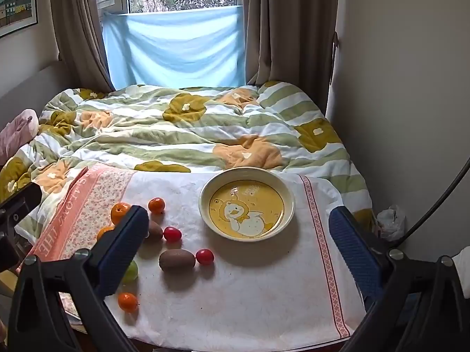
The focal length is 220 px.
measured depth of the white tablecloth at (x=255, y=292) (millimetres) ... 302
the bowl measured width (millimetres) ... 197
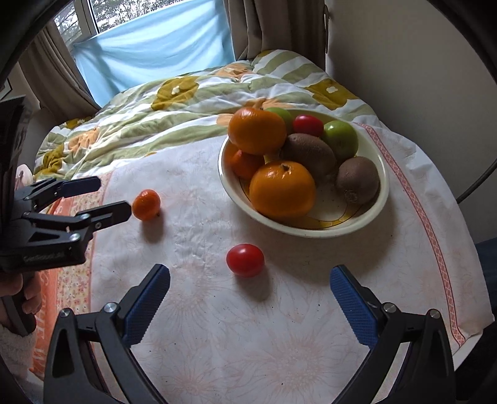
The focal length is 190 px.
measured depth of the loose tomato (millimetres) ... 154
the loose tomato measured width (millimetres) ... 33
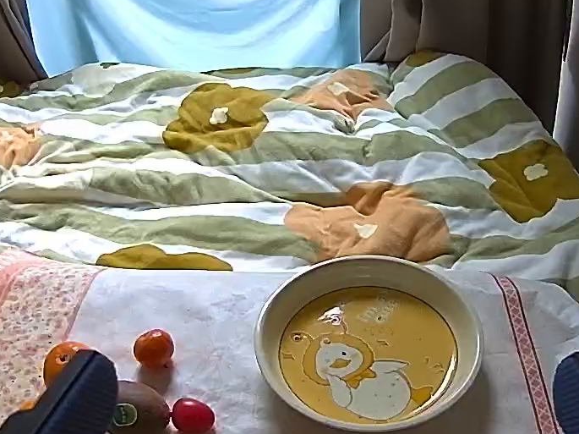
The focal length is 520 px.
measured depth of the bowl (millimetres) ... 440
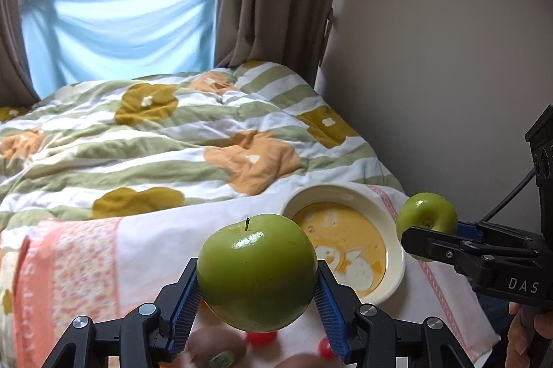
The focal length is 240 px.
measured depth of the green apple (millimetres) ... 80
